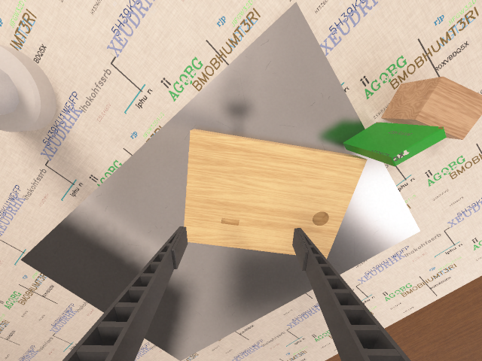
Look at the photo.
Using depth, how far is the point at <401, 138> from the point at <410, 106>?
Around 0.05 metres.
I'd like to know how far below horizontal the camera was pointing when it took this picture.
Around 70 degrees.
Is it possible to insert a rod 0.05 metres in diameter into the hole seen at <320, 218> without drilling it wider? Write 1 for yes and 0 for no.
0
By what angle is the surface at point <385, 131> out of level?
Around 90 degrees.
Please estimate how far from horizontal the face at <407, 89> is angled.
Around 90 degrees.
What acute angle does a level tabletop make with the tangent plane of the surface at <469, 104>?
Around 0 degrees.
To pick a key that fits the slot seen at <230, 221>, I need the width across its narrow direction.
Around 0.01 metres.
